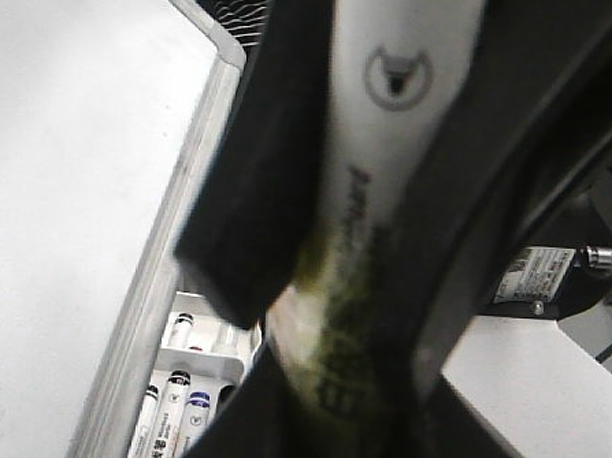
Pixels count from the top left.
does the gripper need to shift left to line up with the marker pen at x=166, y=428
yes
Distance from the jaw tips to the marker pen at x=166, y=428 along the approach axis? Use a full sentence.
Counting only the direction the gripper points, the marker pen at x=166, y=428 is ahead of the jaw tips by 23 cm.
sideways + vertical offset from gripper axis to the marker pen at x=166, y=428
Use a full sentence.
The alignment correction needed for the marker pen at x=166, y=428 in the end effector's frame is 10 cm to the left and 20 cm down.
